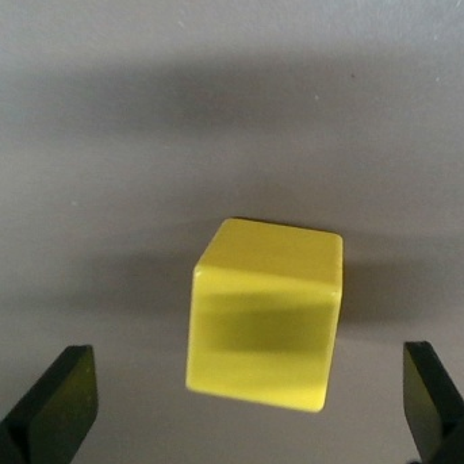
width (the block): 5.0 cm
